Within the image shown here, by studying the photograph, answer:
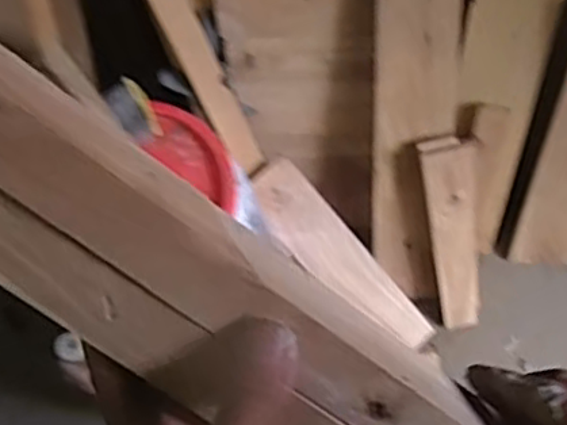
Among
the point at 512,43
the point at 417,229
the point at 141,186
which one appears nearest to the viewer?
the point at 141,186

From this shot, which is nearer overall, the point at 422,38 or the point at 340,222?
the point at 422,38

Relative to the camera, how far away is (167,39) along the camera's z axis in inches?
43.34

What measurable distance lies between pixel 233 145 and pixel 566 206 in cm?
56.6

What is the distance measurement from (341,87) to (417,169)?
0.180 metres

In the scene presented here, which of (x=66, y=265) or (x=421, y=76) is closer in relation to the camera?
(x=66, y=265)

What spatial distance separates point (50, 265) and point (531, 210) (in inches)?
42.97

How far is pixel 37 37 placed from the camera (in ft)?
3.718

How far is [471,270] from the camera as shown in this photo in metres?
1.294

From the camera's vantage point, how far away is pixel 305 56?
1208 millimetres

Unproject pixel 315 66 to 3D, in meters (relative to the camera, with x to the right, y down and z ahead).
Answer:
(0.052, -0.229, 1.219)

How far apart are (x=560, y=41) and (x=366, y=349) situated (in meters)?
0.877

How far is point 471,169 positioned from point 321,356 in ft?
2.927

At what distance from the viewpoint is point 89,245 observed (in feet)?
1.066

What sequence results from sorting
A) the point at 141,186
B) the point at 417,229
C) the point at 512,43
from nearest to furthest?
the point at 141,186 < the point at 512,43 < the point at 417,229

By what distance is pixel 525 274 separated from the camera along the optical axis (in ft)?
4.445

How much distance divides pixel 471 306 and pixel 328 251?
0.905ft

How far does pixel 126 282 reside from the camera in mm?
332

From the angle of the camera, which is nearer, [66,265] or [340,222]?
[66,265]

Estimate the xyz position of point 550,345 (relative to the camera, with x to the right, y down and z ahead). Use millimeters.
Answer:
(473, 237, 1337)

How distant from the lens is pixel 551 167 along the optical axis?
1227mm

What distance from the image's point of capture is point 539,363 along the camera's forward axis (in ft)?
4.374

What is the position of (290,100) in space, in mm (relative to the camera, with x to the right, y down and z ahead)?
(12, -181, 1257)
